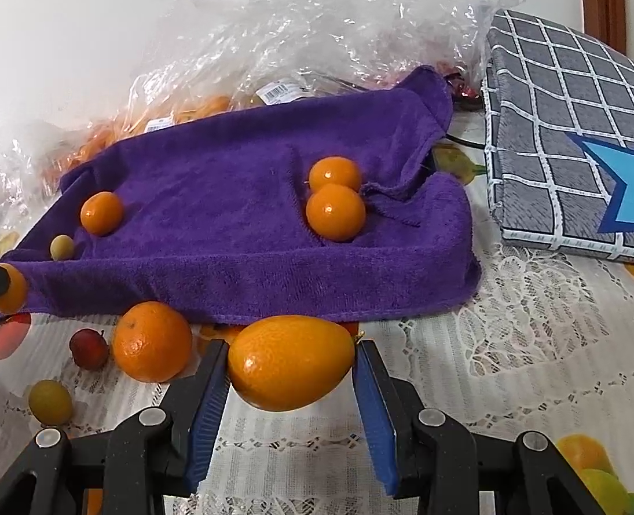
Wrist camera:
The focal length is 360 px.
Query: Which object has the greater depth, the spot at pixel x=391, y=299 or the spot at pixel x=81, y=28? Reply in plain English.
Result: Looks like the spot at pixel x=81, y=28.
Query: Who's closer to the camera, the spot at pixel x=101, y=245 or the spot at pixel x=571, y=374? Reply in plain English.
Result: The spot at pixel x=571, y=374 sits closer.
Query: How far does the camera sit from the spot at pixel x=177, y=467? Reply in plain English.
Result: The camera is 6.2 cm from the spot at pixel x=177, y=467.
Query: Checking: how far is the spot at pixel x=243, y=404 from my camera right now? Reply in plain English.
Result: Maybe 14.6 cm.
